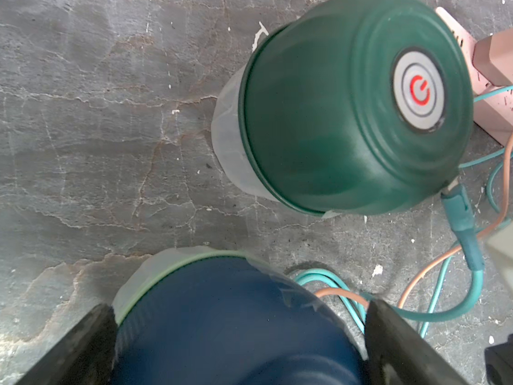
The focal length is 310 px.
Q1. What is the teal plug located at (x=459, y=215)'s position relative to the fingertips, in the tool frame? Reply in plain English.
A1. Should be 0.082 metres to the right, 0.016 metres up and 0.029 metres forward.

Q2. Work out where to send the fingers, relative to themselves, to reach the round silver button located at (x=418, y=96). Reply in plain English.
A2. Estimate: 0.061 metres to the right, 0.056 metres up and 0.039 metres forward.

Q3. How far to the left or right of where the gripper is pointing is the dark blue grinder located at (x=229, y=368)? Reply in plain English.
A3. For the dark blue grinder located at (x=229, y=368): 0.002 metres to the left.

